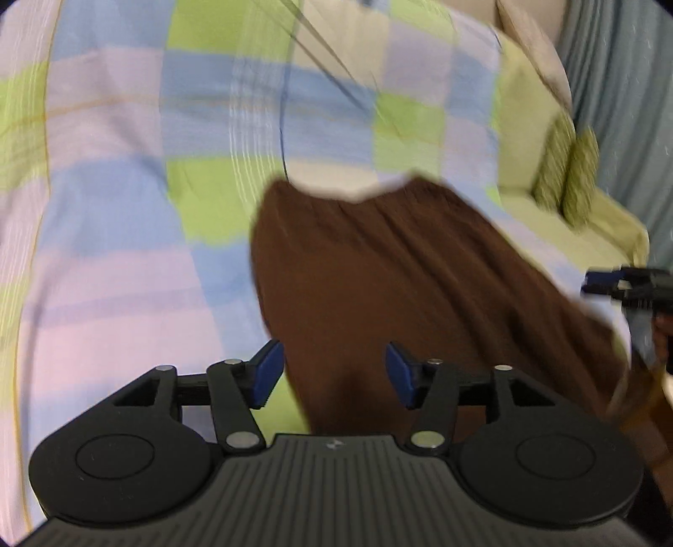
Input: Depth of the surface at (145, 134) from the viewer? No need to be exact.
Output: The depth is 11 in.
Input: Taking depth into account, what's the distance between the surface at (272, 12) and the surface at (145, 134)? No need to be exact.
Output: Just about 9 in.
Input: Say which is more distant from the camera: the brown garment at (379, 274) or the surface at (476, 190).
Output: The surface at (476, 190) lies farther out.
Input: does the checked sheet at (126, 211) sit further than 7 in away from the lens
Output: yes
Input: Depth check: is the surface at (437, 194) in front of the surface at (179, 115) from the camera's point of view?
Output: no
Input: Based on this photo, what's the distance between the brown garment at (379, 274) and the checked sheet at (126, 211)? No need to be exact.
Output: It comes to 10 in.
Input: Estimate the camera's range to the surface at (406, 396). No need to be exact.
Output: I'd estimate 4 in.
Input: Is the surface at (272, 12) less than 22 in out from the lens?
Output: yes
